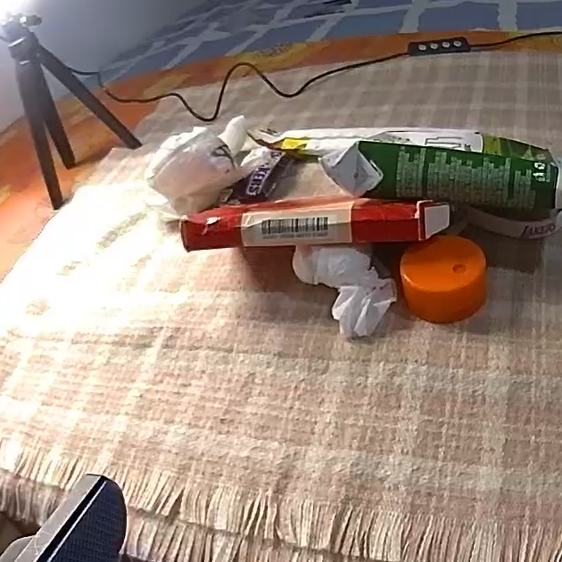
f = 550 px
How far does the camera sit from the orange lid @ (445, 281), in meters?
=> Approximately 0.277m.
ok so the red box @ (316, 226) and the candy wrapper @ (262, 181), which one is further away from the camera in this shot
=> The candy wrapper.
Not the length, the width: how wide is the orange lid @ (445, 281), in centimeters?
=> Looks like 4.7cm.
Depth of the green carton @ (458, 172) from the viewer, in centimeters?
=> Roughly 27.3cm.
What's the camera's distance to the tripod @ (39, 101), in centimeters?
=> Maybe 46.8cm.
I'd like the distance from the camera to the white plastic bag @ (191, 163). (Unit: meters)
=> The camera is 0.365m from the white plastic bag @ (191, 163).
